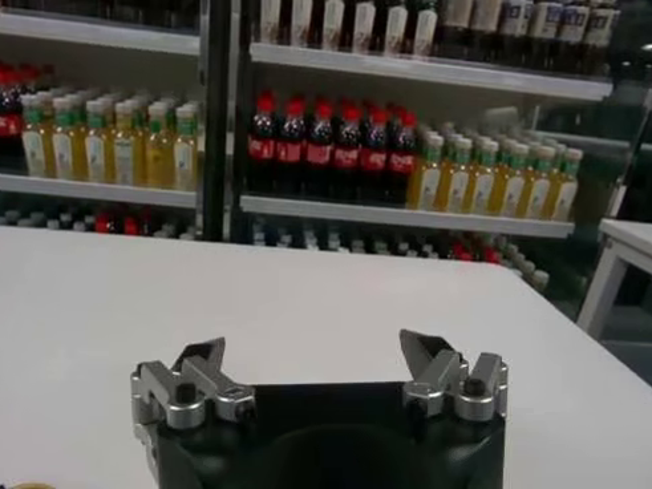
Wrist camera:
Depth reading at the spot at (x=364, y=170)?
1.133 m or so.
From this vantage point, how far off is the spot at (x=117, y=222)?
About 1.190 m from the camera.
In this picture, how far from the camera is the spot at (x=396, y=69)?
The depth is 1.050 m.
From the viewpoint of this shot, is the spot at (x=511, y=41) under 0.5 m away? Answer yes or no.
No.
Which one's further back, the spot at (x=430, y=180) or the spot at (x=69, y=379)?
The spot at (x=430, y=180) is the farther one.
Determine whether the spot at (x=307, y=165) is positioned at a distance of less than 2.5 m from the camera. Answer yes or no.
Yes.
